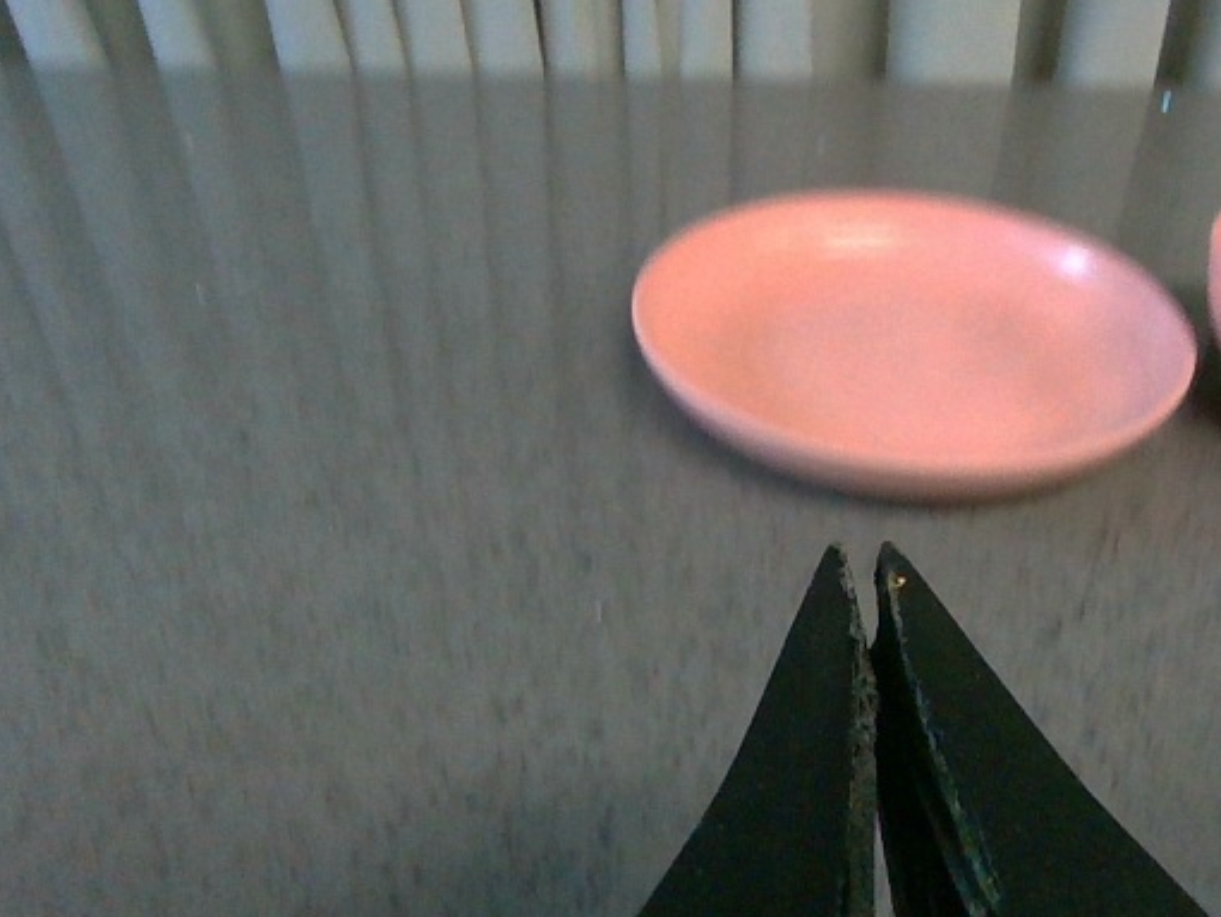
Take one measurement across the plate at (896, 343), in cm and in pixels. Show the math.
Physical size: about 18.4 cm
Opposite edges: (634, 306), (1186, 385)
Size in the image = sqrt((1186 - 634)^2 + (385 - 306)^2) = 558 px
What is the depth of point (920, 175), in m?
0.551
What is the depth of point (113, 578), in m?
0.255
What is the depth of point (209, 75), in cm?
70.0
